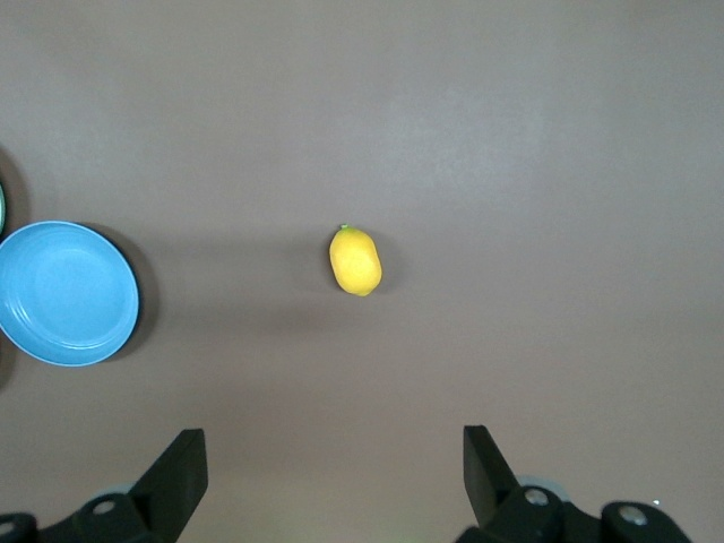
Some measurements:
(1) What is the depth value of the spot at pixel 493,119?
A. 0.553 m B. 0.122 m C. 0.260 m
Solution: A.
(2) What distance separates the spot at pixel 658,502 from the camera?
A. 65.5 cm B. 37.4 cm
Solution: A.
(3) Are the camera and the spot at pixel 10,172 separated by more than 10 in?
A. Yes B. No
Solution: A.
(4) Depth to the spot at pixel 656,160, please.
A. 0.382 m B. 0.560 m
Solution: B.
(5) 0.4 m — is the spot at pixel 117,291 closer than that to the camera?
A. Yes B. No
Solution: B.
